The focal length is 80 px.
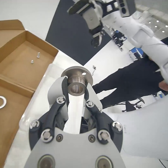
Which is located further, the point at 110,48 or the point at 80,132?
the point at 110,48

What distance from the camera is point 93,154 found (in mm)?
50

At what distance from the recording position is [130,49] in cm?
668.0

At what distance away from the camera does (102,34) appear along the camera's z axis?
0.261 m

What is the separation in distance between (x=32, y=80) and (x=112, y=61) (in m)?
3.624

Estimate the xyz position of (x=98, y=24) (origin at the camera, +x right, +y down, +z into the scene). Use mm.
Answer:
(47, -189, 244)

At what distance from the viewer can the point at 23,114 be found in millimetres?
213

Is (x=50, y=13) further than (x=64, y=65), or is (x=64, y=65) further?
(x=50, y=13)

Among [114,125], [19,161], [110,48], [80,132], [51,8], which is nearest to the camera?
[114,125]

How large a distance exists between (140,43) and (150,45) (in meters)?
0.056

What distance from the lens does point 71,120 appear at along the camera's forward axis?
1.315 ft

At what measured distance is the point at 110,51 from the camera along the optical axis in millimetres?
3938

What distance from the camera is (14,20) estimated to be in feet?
1.156

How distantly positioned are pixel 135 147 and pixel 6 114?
1.780 feet

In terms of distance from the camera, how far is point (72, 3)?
2.511 feet

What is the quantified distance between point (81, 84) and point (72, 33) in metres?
1.121

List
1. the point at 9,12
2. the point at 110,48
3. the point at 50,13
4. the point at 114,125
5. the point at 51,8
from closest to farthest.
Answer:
the point at 114,125 → the point at 9,12 → the point at 50,13 → the point at 51,8 → the point at 110,48

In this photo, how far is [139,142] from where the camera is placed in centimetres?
31.5

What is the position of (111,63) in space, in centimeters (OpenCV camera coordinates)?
(116.4, -86.1, 333.3)

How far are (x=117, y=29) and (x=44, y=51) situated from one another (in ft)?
1.484

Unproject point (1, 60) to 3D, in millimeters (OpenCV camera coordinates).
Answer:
(-384, -111, 298)

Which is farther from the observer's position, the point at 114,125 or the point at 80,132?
the point at 80,132

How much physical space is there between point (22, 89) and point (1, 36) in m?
0.338
